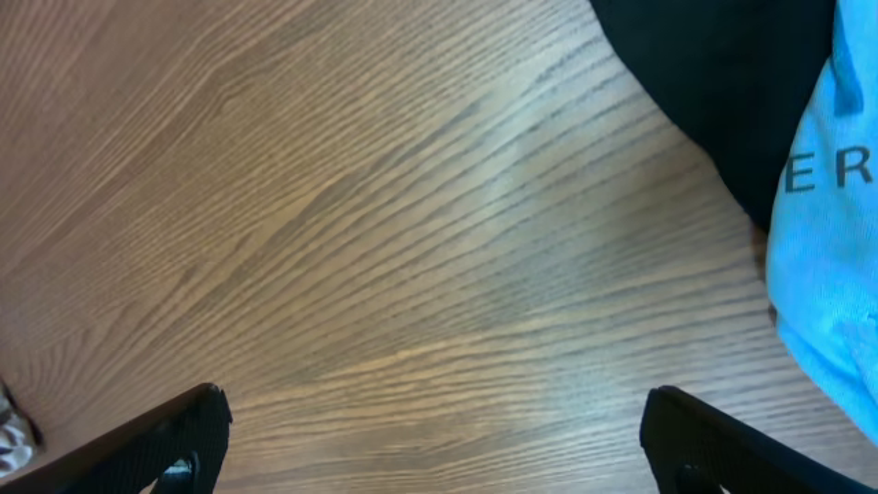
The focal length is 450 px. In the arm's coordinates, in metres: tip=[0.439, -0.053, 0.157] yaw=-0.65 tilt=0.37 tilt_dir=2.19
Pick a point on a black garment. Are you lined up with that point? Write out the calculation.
Black garment: at (723, 56)
Spot straight below the gripper: (541, 220)
Offset right in the image ≈ 0.068 m
Offset up in the image ≈ 0.079 m
Image right, in the arm's axes = (cos(yaw), sin(yaw)) = (cos(-0.65), sin(-0.65)) = (0.796, -0.605)
Image up, in the arm's axes = (-sin(yaw), cos(yaw)) = (0.605, 0.796)
Move = offset right × image right + offset up × image up = 0.068 × (0.796, -0.605) + 0.079 × (0.605, 0.796) = (0.102, 0.022) m
New position = tip + move = (0.439, -0.053) + (0.102, 0.022) = (0.541, -0.031) m
Length of the move = √(0.102² + 0.022²) = 0.104 m
Lined up (within 0.02 m)? 0.104 ≥ 0.02, so no
